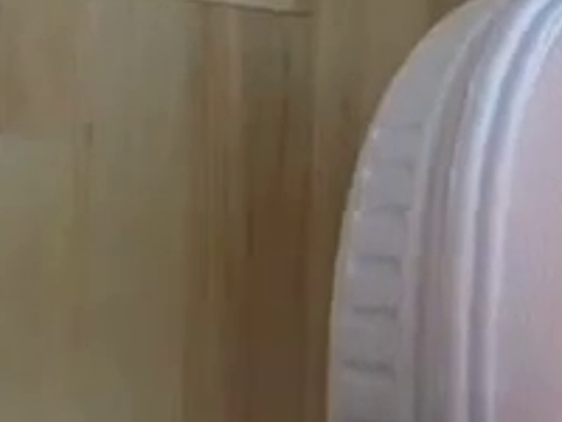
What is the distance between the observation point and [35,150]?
15.4cm

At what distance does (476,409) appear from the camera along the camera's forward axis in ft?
0.273

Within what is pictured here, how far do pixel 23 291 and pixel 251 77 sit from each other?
0.056 meters

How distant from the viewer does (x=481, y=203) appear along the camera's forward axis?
8.6 centimetres

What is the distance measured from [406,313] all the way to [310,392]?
0.327 feet

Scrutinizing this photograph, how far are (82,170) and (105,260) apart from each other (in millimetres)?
16

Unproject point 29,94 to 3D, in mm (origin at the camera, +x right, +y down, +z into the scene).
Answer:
(-41, -18, 153)

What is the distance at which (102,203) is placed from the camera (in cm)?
16.0

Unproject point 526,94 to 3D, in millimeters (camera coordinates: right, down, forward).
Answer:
(25, -12, 93)

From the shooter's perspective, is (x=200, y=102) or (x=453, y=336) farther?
(x=200, y=102)

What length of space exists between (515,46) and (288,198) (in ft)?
0.286

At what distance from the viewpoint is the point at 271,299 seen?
17.6cm

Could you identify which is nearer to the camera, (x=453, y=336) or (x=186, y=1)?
(x=453, y=336)

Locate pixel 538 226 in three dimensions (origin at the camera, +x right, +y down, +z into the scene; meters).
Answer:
(0.031, 0.002, 0.108)

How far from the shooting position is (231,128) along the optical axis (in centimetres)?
17.0

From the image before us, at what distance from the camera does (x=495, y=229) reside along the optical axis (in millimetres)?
86

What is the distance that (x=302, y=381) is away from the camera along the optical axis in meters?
0.180

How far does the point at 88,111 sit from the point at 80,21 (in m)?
0.014

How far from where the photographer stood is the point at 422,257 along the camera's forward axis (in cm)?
8.7

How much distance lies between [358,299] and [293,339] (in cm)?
9.2
